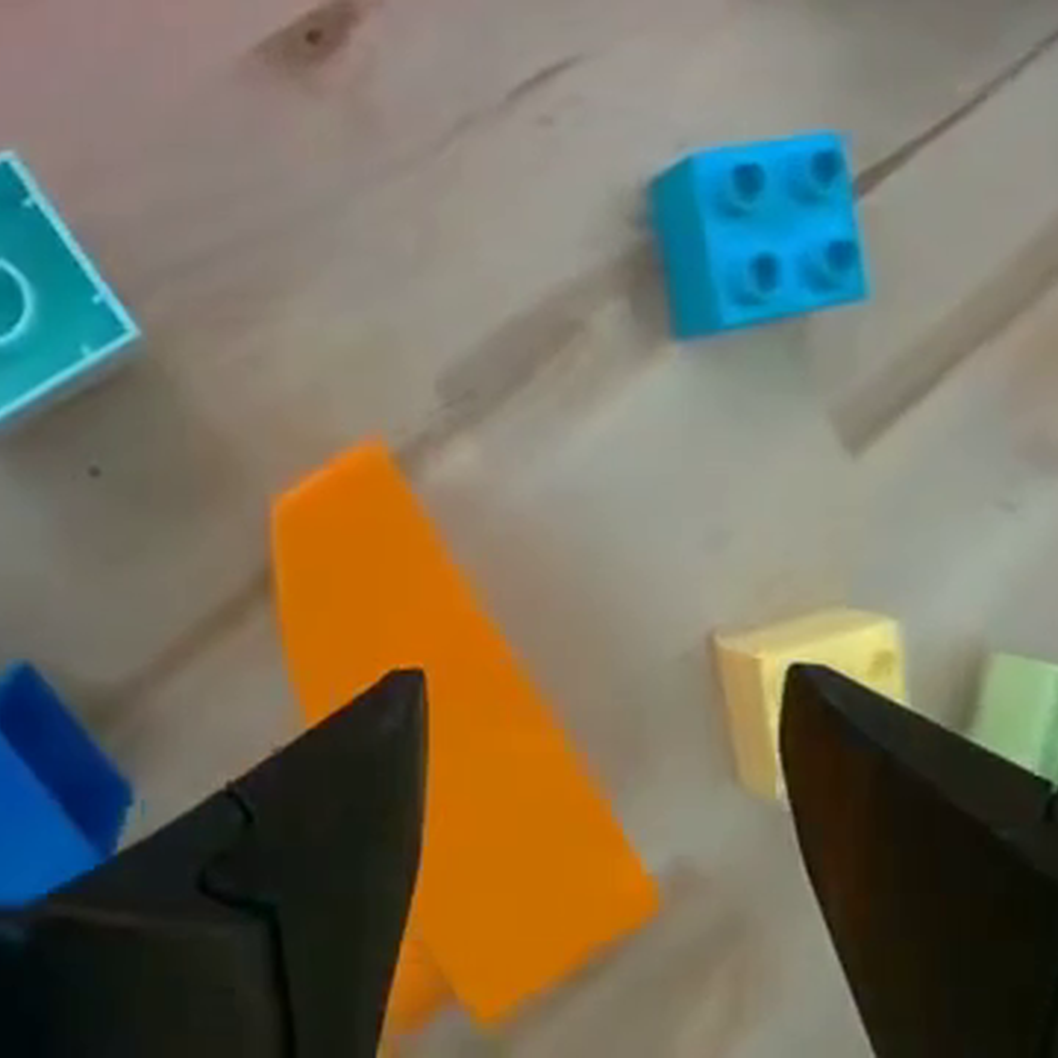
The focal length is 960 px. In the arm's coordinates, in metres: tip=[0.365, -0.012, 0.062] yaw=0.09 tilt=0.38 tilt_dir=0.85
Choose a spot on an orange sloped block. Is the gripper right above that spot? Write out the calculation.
Orange sloped block: at (454, 747)
Going straight down, the gripper lands at: (510, 632)
Gap right in the picture ≈ -0.010 m
Gap up in the picture ≈ -0.019 m
Picture right, in the arm's axes = (cos(yaw), sin(yaw)) = (cos(0.09), sin(0.09)) = (0.996, 0.090)
Picture up, in the arm's axes = (-sin(yaw), cos(yaw)) = (-0.090, 0.996)
Move = gap right × picture right + gap up × picture up = -0.010 × (0.996, 0.090) + (-0.019) × (-0.090, 0.996) = (-0.008, -0.020) m
Target = tip + move = (0.365, -0.012) + (-0.008, -0.020) = (0.357, -0.032) m
Length of the move = √((-0.008)² + (-0.020)²) = 0.022 m
Lined up (within 0.02 m)? 0.022 ≥ 0.02, so no
